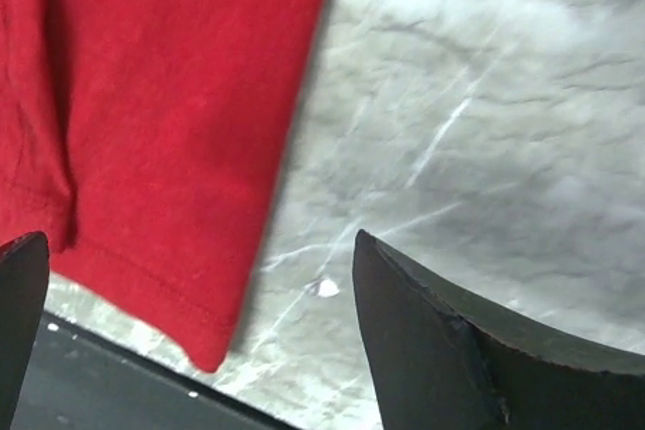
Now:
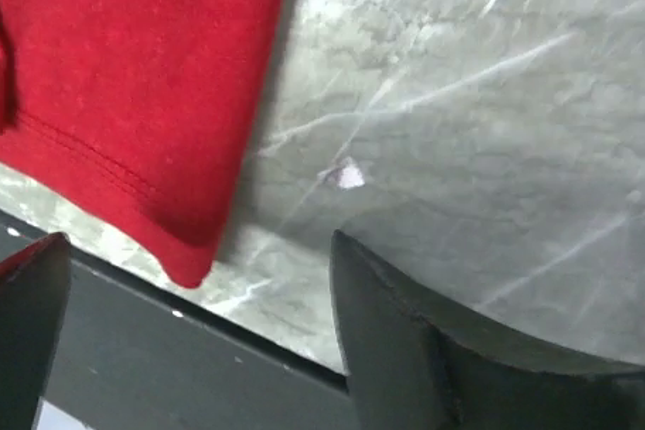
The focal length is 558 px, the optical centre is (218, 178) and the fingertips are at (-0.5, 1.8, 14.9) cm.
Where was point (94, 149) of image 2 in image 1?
[135, 265]
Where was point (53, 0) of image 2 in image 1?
[110, 160]
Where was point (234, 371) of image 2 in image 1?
out of view
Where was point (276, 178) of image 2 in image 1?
[274, 288]
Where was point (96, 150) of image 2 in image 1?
[138, 266]
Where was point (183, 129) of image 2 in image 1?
[206, 254]
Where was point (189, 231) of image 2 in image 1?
[208, 328]
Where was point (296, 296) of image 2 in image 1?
[289, 377]
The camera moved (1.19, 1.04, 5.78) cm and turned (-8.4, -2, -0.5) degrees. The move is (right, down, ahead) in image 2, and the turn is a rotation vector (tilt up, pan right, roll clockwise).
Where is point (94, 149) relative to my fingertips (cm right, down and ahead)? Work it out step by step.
Match in image 1: (135, 265)
Lens distortion: small
Corrected for the turn = (135, 265) rotated by (8.4, 2, 0.5) degrees = (155, 182)
Disparity in x = 155 - 94 = 61 px
Pixels from centre = 155 - 218 = -63 px
Depth = (focal length * move right - pixels from centre * move ahead) / disparity = (558 * 1.19 - (-63) * 5.78) / 61 = (664.02 - (-364.14)) / 61 = 1028.16 / 61 = 16.9 cm
Right of the camera = (x - centre x) * depth / focal length = (94 - 218) * 16.9 / 558 = -3.8 cm
Down from the camera = (y - centre y) * depth / focal length = (149 - 178) * 16.9 / 558 = -0.9 cm
Offset = (right, down, depth) - fingertips = (-3.8, -0.9, 16.9) - (-0.5, 1.8, 14.9) = (-3.3, -2.7, 2.0) cm
Between the fingers? no
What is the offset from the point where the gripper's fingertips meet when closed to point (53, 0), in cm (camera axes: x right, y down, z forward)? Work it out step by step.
Match in image 1: (110, 160)
Lens distortion: small
Corrected for the turn = (110, 160) rotated by (8.4, 2, 0.5) degrees = (129, 77)
Disparity in y = 77 - 0 = 77 px
Pixels from centre = 77 - 178 = -101 px
Depth = (focal length * move down - pixels from centre * move ahead) / disparity = (558 * 1.04 - (-101) * 5.78) / 77 = (580.32 - (-583.78)) / 77 = 1164.1 / 77 = 15.1 cm
Right of the camera = (x - centre x) * depth / focal length = (53 - 218) * 15.1 / 558 = -4.5 cm
Down from the camera = (y - centre y) * depth / focal length = (0 - 178) * 15.1 / 558 = -4.8 cm
Offset = (right, down, depth) - fingertips = (-4.5, -4.8, 15.1) - (-0.5, 1.8, 14.9) = (-4.0, -6.6, 0.2) cm
Between the fingers? no
